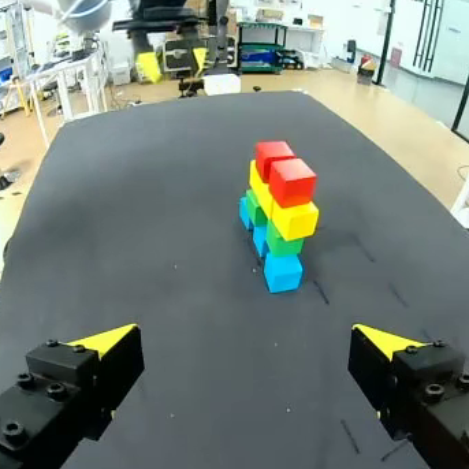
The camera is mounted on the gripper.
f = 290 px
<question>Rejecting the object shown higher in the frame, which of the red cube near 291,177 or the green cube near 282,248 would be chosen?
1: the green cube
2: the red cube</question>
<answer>1: the green cube</answer>
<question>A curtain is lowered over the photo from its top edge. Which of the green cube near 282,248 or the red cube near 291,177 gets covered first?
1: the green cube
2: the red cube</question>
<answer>2: the red cube</answer>
